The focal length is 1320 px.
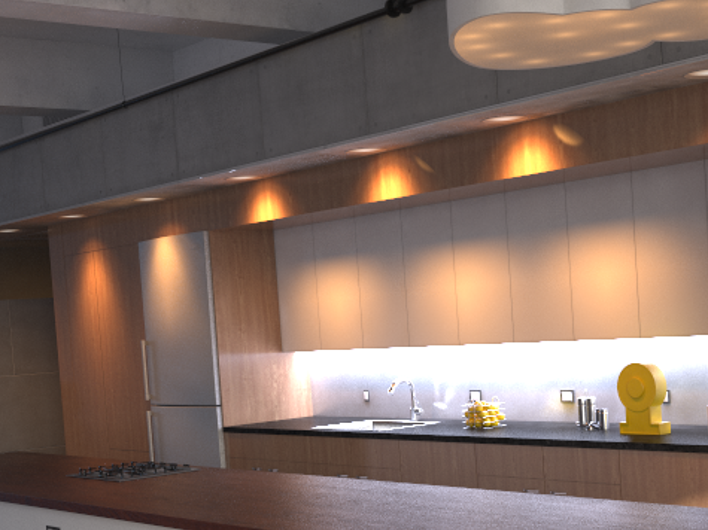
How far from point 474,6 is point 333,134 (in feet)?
10.8

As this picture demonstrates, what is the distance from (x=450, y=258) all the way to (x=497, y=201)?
1.77ft

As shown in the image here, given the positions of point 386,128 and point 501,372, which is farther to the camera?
point 501,372

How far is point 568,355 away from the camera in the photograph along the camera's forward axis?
25.6ft

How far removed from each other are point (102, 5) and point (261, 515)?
125 inches

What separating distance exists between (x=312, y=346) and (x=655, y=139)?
3789mm

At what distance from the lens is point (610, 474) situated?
653 cm

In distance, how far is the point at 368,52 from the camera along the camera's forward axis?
7189 mm

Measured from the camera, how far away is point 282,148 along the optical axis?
25.8 feet

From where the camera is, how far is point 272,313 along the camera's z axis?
9.72 metres

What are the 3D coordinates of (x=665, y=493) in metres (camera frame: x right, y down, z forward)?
(1.51, 1.10, 6.25)

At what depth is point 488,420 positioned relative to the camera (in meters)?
7.80

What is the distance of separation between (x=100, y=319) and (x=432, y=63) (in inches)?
194

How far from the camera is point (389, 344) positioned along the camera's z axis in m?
8.75

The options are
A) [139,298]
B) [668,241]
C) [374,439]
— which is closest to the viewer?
[668,241]

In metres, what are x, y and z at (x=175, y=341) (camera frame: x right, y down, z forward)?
(-1.31, 0.57, 9.74)

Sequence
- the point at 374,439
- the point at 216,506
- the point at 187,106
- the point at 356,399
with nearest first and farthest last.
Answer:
the point at 216,506 → the point at 374,439 → the point at 187,106 → the point at 356,399

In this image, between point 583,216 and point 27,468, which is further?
point 27,468

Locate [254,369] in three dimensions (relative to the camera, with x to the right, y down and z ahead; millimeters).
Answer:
(-722, 763, 9584)

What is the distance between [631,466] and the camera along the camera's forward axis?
6420 millimetres

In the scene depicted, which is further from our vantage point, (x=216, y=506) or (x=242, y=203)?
(x=242, y=203)

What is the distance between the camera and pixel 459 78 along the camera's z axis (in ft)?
21.7

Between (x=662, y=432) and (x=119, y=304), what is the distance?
17.0ft
